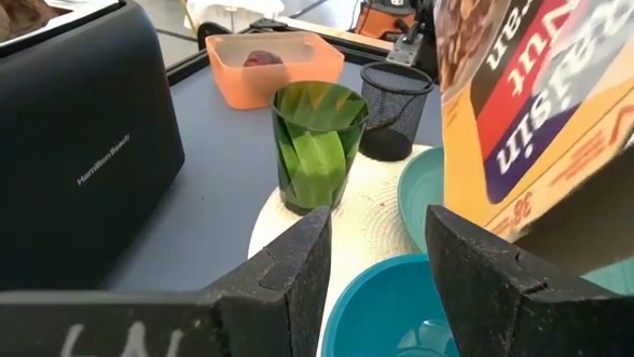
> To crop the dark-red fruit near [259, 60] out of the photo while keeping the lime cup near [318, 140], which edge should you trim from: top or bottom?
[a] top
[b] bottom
a
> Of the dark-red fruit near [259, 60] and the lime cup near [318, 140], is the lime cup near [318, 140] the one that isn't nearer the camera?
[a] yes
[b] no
b
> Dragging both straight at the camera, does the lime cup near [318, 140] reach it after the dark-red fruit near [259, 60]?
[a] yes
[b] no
b
